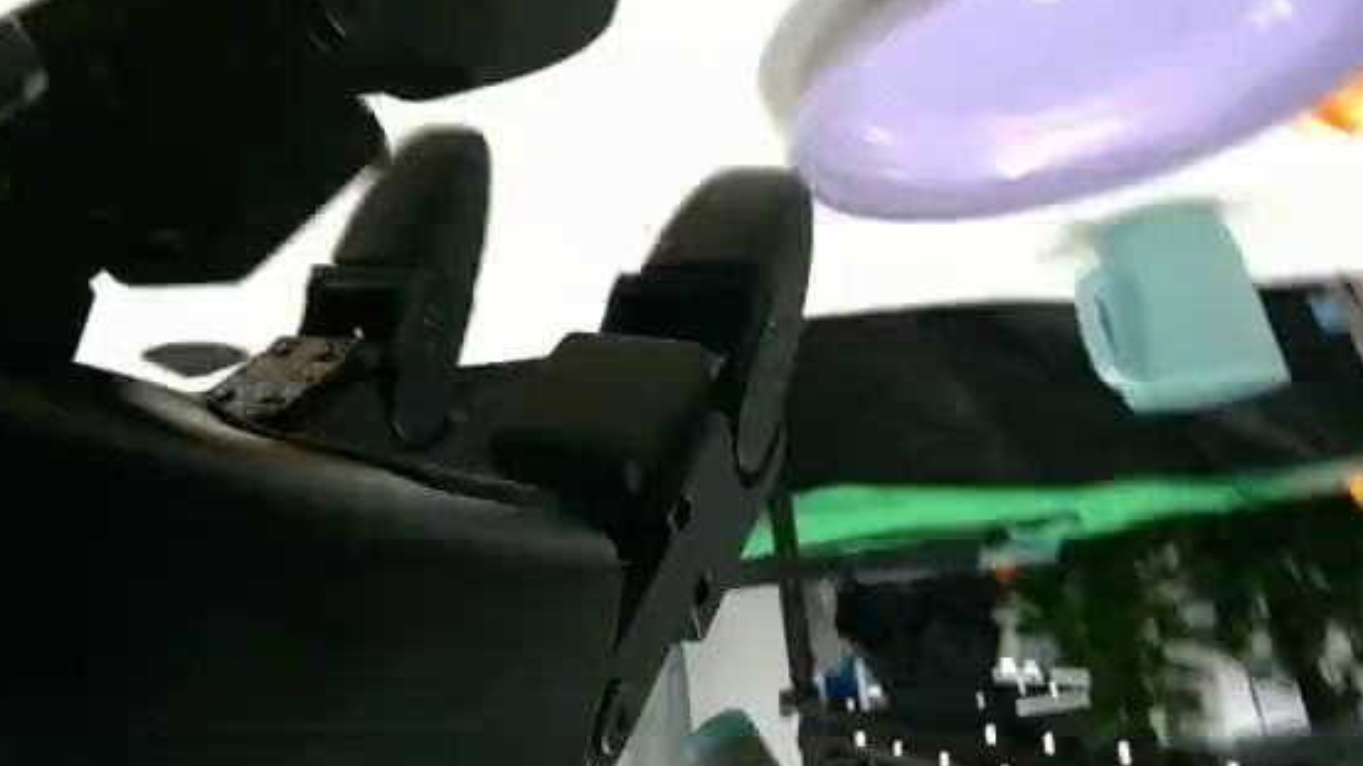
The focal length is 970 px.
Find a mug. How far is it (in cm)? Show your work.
Pixel: (1174, 326)
Edges: (1088, 346), (1252, 280)
Apparent size = √((1252 − 1088)² + (346 − 280)²) = 177 px
Actual size ≈ 8.8 cm
Distance from the camera = focal length × actual size / apparent size = 970 × 8.8 / 177 = 48.2 cm
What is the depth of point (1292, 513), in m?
3.521
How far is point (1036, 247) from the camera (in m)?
0.540
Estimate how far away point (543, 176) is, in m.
0.374
